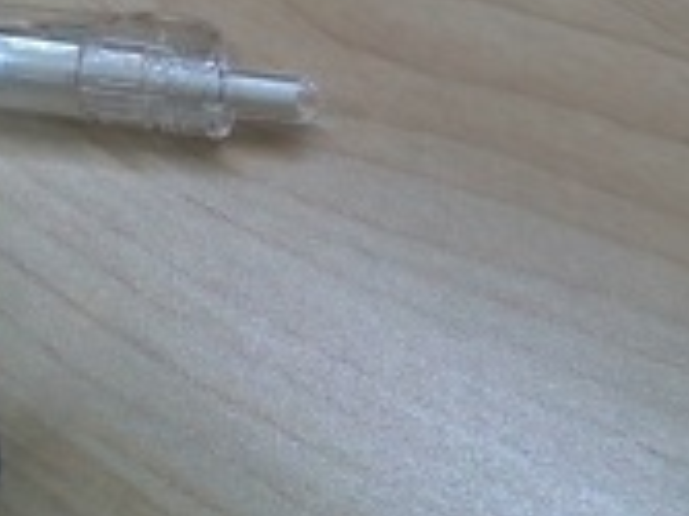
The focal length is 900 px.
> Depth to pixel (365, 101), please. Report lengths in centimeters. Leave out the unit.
11.7
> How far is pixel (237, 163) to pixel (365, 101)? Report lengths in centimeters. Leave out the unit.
1.9
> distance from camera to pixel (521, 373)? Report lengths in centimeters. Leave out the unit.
10.1
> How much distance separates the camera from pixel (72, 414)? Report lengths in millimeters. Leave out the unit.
99
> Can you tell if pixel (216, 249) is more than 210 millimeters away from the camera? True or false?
false
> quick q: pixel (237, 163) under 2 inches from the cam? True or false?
false
